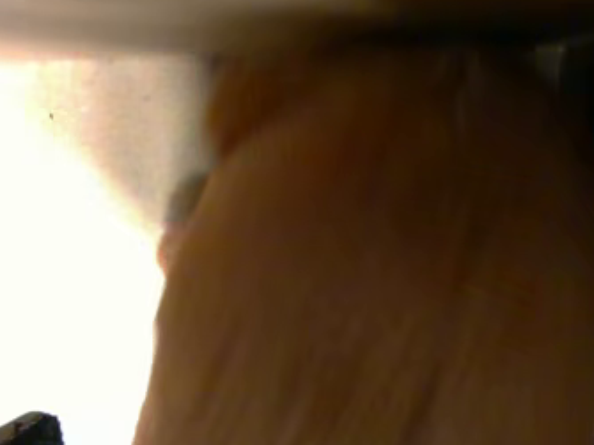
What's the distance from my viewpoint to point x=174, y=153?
13.6cm.

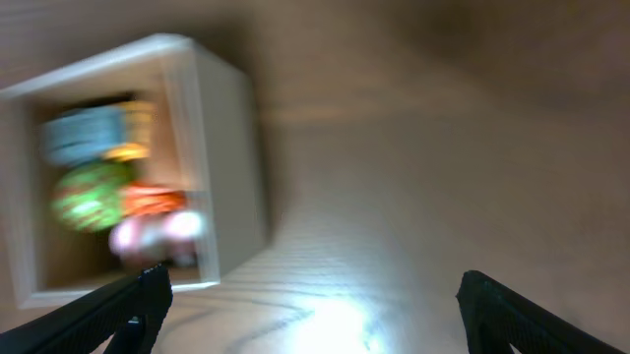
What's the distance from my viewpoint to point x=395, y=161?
29.2cm.

